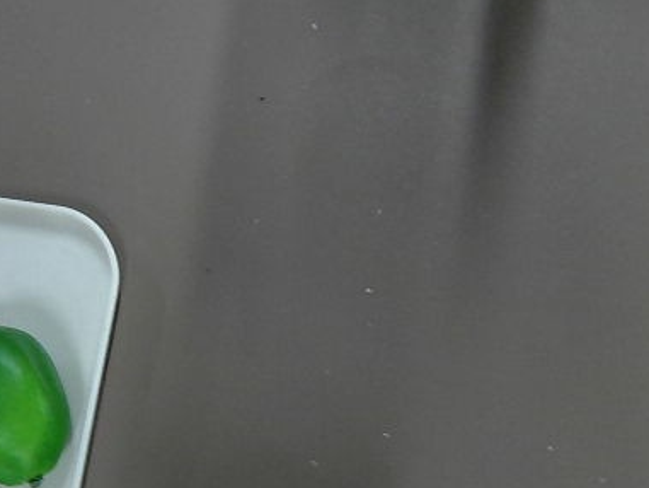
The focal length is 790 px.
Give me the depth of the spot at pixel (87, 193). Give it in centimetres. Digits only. 38.3
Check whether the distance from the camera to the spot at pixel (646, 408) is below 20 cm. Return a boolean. False
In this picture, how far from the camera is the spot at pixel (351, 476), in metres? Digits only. 0.343
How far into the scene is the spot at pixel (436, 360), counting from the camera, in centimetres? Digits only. 35.1
